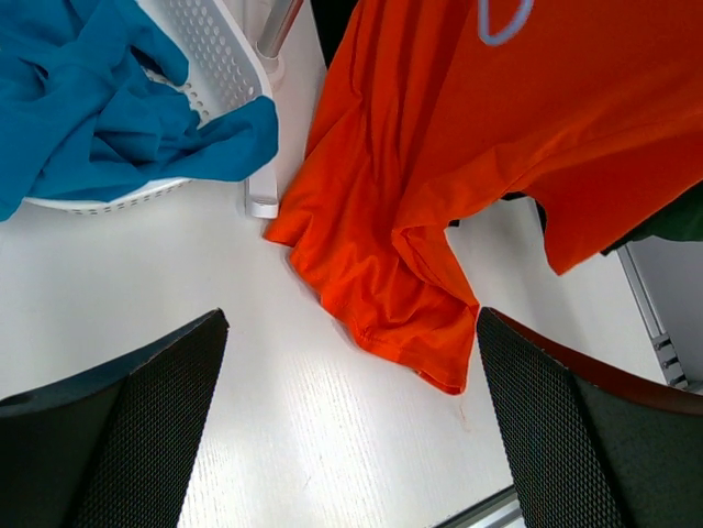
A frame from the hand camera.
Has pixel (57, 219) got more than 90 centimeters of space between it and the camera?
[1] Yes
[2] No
2

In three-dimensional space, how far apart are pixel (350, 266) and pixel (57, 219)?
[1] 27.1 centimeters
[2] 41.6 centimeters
1

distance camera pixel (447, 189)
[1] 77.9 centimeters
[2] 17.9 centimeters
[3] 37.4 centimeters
3

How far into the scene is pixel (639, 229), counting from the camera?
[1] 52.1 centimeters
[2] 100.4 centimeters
1

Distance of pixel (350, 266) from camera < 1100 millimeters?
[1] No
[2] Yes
2

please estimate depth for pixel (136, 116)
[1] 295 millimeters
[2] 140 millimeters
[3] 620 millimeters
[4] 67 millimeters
1

